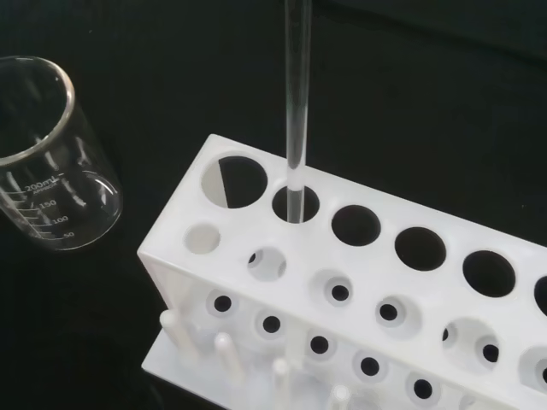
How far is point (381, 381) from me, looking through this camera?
Maybe 27.1 centimetres.

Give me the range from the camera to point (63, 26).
Close to 42.3 centimetres.

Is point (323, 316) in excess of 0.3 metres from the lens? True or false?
False.

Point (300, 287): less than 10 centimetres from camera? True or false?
False.

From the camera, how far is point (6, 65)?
About 27.0 centimetres.

